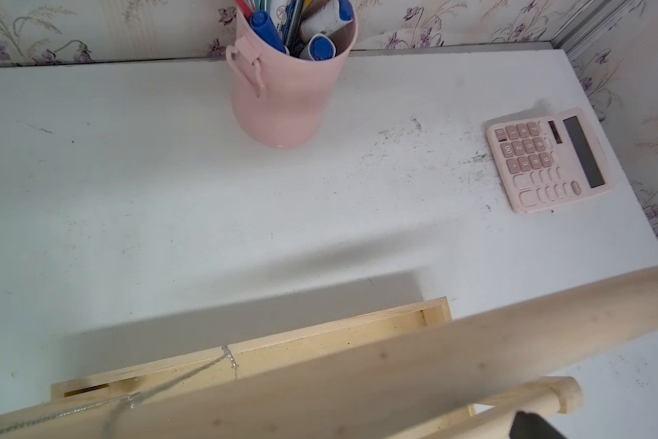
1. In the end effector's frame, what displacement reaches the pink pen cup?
Left: 5.3 cm, up: 6.5 cm, forward: 22.9 cm
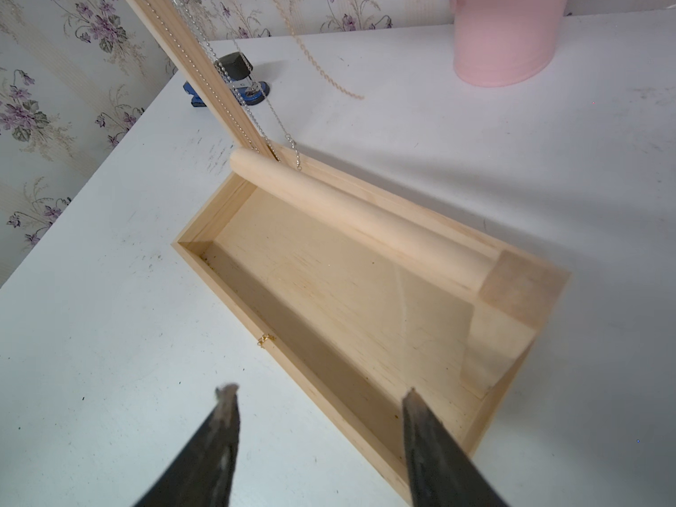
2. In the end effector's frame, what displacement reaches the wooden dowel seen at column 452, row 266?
Right: 4.1 cm, up: 4.0 cm, forward: 1.5 cm
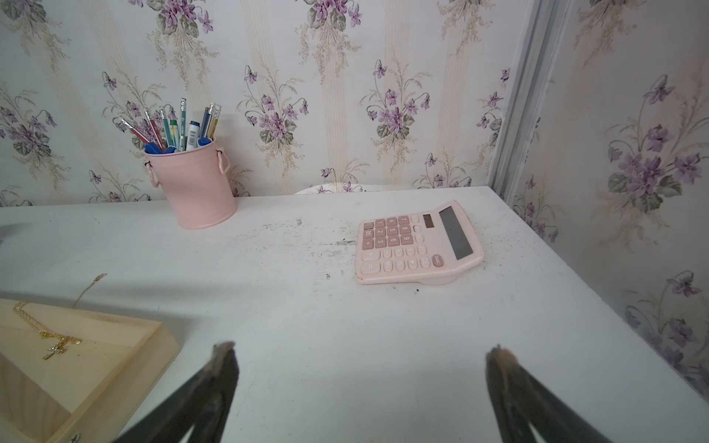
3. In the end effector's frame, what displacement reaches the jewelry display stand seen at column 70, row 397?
Left: 23.3 cm, down: 12.2 cm, forward: 5.5 cm
